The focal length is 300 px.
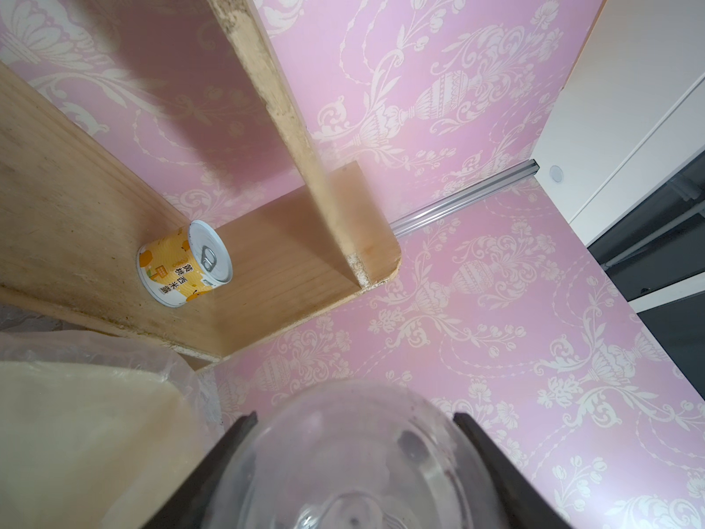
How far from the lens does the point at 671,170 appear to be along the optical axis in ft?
5.011

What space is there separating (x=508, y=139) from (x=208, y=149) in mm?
633

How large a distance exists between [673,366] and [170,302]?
92.0 centimetres

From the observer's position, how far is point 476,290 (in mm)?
734

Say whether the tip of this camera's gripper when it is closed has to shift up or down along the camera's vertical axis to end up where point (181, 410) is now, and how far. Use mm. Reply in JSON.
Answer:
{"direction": "down", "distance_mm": 50}

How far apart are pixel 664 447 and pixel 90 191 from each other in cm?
98.7

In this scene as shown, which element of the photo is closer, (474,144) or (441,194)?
(474,144)

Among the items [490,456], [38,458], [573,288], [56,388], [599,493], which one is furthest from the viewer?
[573,288]

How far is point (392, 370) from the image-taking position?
713mm

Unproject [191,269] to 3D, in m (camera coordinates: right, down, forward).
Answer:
(-0.165, 0.004, 0.307)

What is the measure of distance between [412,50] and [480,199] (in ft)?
1.599

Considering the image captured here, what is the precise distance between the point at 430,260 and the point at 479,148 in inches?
10.84

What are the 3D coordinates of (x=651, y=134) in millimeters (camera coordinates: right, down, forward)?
(1539, -627, 1497)

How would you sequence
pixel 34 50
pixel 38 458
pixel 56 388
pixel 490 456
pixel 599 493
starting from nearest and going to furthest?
pixel 490 456, pixel 56 388, pixel 38 458, pixel 34 50, pixel 599 493

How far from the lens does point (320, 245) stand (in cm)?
42.1

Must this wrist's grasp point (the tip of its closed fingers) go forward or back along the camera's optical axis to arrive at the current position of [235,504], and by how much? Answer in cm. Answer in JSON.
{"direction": "back", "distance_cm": 2.9}

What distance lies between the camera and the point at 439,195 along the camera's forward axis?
767 mm

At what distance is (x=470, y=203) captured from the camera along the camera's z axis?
0.799 meters

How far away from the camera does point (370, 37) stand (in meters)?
0.377

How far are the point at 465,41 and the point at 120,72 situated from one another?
0.443 meters

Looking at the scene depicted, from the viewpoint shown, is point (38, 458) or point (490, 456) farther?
point (38, 458)

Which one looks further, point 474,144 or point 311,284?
point 474,144

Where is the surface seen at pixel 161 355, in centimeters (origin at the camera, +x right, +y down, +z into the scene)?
(-14.0, 6.2, 22.0)

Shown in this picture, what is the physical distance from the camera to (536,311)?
2.273 feet

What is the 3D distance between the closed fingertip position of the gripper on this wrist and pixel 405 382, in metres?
0.651

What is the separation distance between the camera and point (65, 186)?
26.5cm

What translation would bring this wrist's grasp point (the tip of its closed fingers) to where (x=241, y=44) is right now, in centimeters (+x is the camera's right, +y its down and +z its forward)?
(-5.1, -14.2, 3.7)
